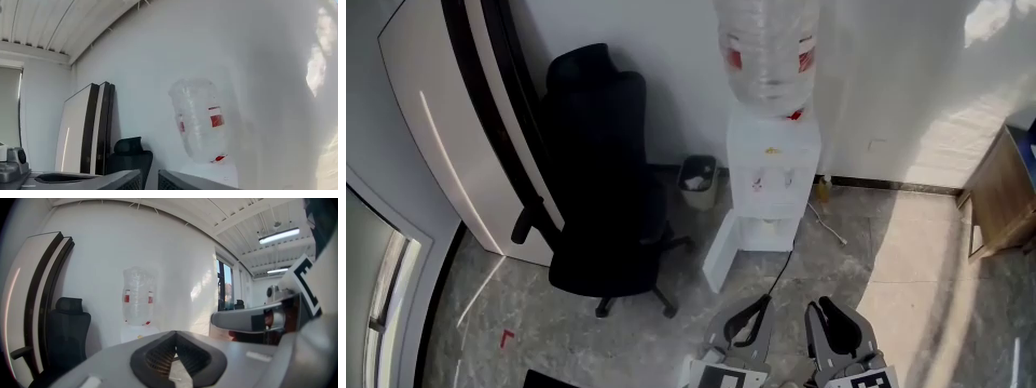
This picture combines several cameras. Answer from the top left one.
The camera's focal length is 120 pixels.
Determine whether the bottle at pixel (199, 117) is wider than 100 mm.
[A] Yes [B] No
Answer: A
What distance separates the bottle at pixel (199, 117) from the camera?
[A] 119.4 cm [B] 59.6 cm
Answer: B
